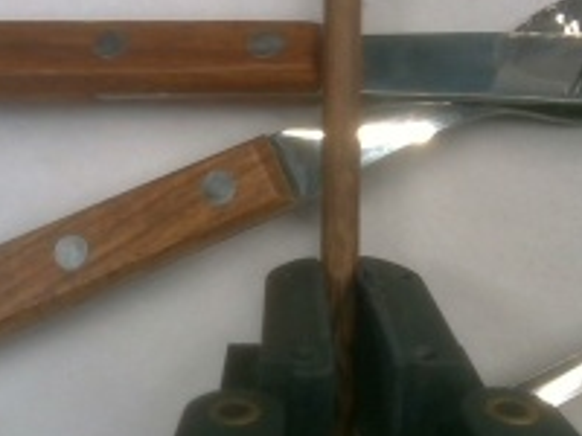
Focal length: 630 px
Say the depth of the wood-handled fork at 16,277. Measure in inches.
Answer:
4.1
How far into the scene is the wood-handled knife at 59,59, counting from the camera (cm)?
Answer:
11.1
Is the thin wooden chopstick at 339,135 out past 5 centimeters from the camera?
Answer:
yep
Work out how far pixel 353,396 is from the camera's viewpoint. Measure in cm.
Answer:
8.8
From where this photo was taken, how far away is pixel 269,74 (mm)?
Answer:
107
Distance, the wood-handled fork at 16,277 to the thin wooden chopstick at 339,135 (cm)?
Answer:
5.8
